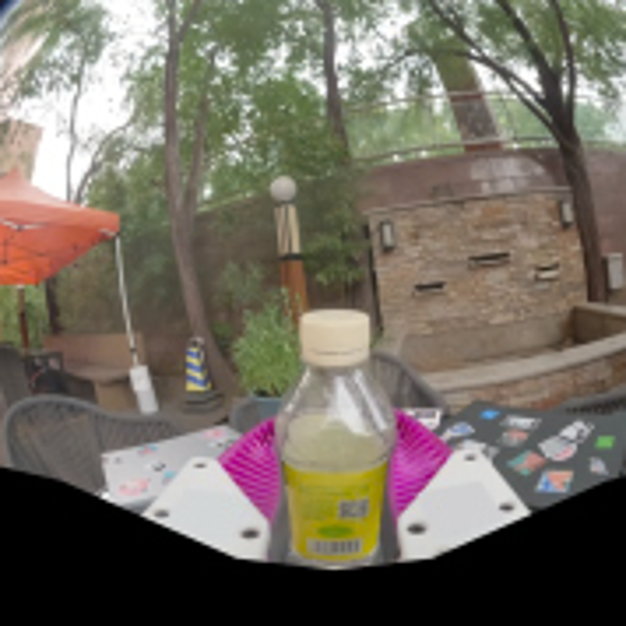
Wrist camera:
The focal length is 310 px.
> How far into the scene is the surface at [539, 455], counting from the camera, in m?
0.315 metres
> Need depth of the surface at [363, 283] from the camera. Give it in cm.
292.1 centimetres
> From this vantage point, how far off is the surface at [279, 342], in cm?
58.0 centimetres
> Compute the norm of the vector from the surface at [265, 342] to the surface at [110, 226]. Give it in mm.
3262 millimetres
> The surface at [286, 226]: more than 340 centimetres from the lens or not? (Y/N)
N
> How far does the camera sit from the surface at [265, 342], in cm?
57.9 centimetres
